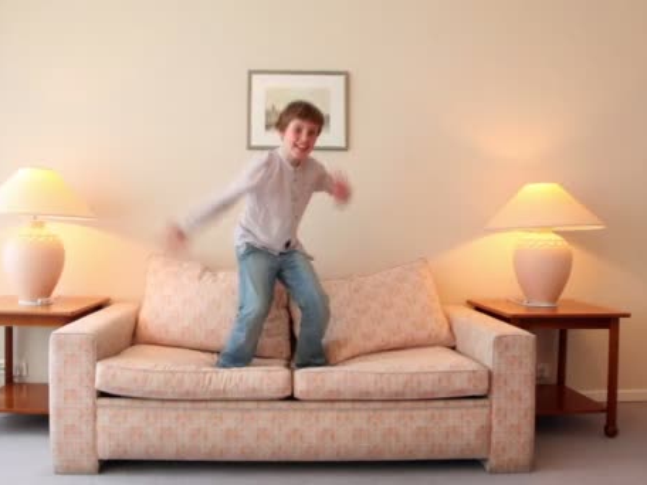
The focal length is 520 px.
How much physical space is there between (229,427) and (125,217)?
55.5 inches

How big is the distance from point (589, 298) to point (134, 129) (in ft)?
9.00

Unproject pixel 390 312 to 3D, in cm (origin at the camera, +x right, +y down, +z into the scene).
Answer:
(32, 33, 250)

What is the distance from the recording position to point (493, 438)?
2079mm

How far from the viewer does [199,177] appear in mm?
2847

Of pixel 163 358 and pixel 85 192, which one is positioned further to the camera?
pixel 85 192

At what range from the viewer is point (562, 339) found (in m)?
2.94

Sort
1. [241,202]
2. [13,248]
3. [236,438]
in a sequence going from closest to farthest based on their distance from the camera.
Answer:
[236,438], [13,248], [241,202]

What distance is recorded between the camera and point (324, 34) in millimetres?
2891

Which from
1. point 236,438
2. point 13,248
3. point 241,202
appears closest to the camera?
point 236,438

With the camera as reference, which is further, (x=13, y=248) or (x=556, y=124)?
(x=556, y=124)

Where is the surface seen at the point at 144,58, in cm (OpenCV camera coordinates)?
(-99, -101, 281)

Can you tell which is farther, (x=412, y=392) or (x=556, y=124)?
(x=556, y=124)

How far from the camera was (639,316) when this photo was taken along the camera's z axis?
3105 mm

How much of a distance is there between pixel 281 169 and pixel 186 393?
3.27ft

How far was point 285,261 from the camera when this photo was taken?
2.29 m

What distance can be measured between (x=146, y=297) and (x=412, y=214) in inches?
58.9

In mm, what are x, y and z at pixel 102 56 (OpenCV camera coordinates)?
(-1214, -1027, 2790)

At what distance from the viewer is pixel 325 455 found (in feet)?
6.63

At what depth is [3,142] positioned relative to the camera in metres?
2.75

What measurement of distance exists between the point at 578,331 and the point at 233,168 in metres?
2.17

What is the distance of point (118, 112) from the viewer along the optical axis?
2805 millimetres

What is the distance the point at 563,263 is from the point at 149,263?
2.09 metres
